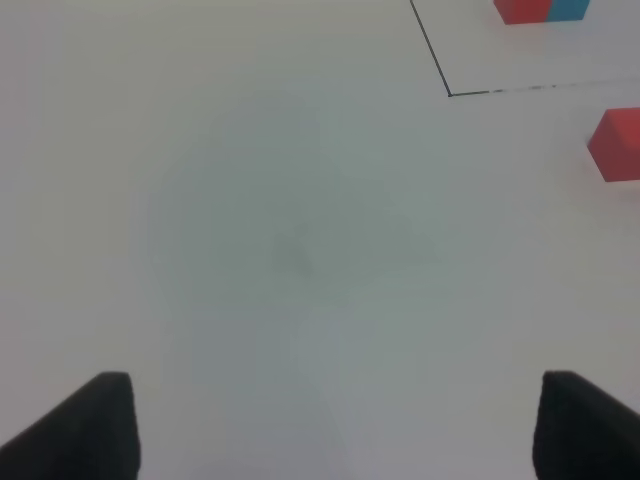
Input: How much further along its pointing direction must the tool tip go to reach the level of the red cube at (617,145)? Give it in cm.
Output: 34.3
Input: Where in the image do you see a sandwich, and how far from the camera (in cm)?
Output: Not in frame.
